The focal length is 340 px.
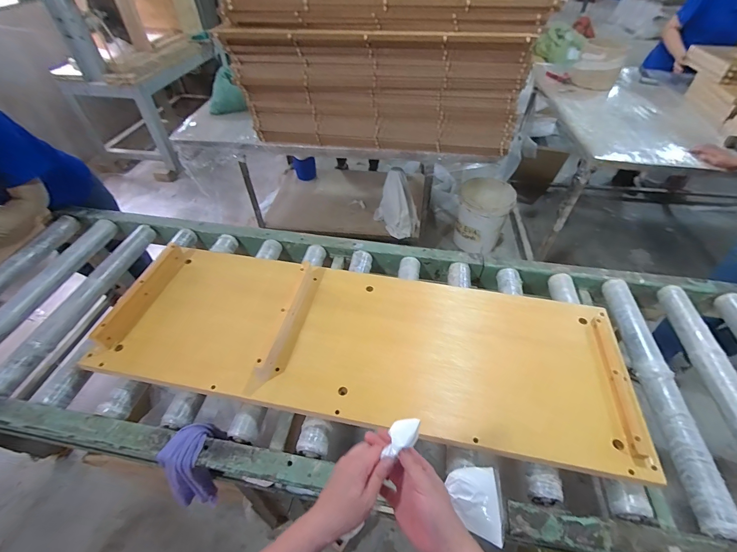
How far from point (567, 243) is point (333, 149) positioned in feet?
5.365

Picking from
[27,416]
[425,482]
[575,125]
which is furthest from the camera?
[575,125]

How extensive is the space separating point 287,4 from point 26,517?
1931 mm

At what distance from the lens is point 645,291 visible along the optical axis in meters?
0.994

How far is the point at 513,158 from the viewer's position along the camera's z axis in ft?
7.662

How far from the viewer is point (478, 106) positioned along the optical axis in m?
1.358

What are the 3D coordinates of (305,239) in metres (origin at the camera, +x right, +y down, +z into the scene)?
(-0.207, -0.118, 1.102)

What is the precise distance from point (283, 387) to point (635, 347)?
33.31 inches

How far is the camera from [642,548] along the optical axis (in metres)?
0.556

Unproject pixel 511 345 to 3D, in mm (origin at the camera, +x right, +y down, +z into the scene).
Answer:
(346, 168, 818)

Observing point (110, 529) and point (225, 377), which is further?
point (110, 529)

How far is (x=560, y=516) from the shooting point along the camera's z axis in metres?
0.588

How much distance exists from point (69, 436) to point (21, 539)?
0.847 meters

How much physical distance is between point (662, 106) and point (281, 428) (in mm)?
2110

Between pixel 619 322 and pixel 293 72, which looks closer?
pixel 619 322

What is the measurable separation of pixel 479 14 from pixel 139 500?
6.672ft

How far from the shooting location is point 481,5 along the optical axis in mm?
1100

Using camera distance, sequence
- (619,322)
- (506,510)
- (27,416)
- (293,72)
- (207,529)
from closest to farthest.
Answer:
(506,510) < (27,416) < (619,322) < (207,529) < (293,72)

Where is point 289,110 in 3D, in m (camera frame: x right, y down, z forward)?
(-0.341, -0.716, 1.458)

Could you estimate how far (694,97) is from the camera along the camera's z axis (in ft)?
5.438

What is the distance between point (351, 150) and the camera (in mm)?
1615

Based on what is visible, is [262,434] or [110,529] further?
[110,529]

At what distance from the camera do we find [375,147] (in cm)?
155.0
